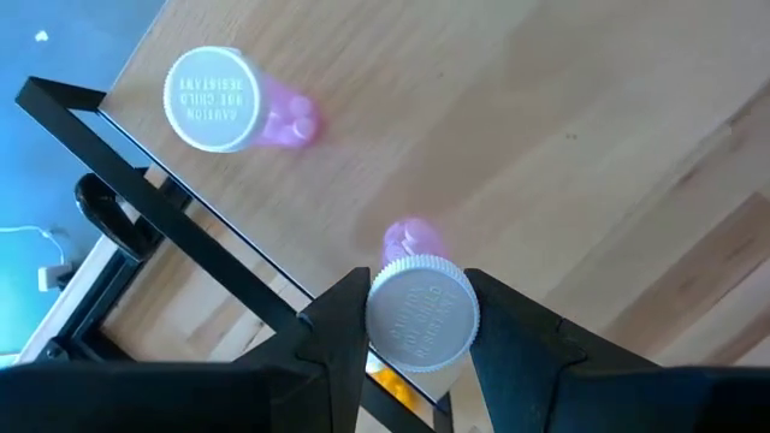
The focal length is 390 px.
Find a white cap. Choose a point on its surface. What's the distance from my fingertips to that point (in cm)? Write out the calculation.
Where the fingertips would meet: pixel (423, 288), depth ≈ 11.0 cm
White cap: pixel (421, 302), depth ≈ 8.8 cm
Forward = object depth - fingertip depth = 8.8 - 11.0 = -2.2 cm
Right of the fingertips ≈ -0.2 cm
Down from the fingertips ≈ 0.0 cm
Straight-line distance = sqrt(forward^2 + right^2 + down^2) = sqrt((-2.2)^2 + (-0.2)^2 + 0.0^2) = 2.2 cm
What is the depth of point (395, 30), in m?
0.150
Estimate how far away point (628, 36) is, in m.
0.141
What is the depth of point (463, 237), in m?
0.159
